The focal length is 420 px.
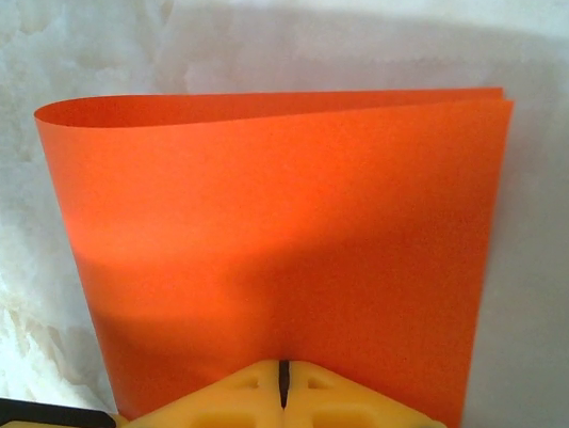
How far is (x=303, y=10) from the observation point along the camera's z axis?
0.265 feet

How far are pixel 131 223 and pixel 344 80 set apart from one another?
53 mm

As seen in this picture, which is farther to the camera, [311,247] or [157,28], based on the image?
[157,28]

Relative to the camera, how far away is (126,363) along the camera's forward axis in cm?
11.0

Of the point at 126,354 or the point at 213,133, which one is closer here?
the point at 213,133

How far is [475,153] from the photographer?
0.064 m

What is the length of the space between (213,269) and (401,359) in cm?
4.1

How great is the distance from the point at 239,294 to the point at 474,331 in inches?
1.79

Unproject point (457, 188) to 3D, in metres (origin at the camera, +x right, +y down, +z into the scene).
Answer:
(0.027, -0.004, 0.066)

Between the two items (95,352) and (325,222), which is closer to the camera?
(325,222)

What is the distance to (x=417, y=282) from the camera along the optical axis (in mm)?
73

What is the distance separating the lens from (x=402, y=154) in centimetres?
6.7

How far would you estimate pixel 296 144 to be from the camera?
7.4 cm

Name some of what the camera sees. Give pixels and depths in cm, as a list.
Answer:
- paper (283, 221): 8.0 cm

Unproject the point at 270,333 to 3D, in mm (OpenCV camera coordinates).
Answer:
(-3, 25, 88)

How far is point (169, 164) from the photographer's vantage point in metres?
0.083

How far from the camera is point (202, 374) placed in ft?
0.325

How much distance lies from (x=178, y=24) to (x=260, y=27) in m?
0.025
